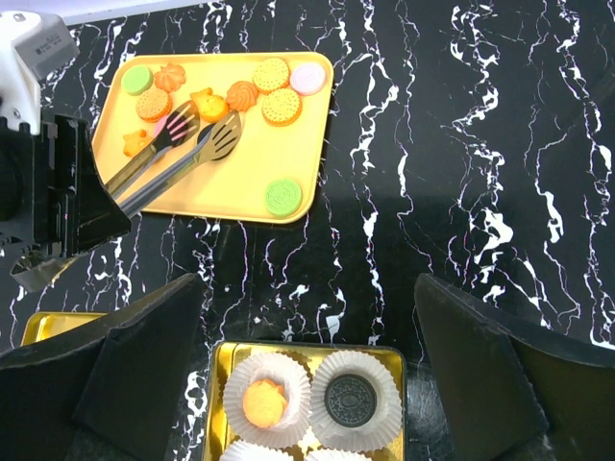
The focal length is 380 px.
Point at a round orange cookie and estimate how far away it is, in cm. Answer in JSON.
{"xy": [265, 403], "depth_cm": 34.8}
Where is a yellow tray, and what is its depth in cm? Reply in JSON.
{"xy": [227, 187], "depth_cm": 44.3}
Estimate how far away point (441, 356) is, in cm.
12.0
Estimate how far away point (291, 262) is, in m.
0.405
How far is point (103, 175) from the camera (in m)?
0.483
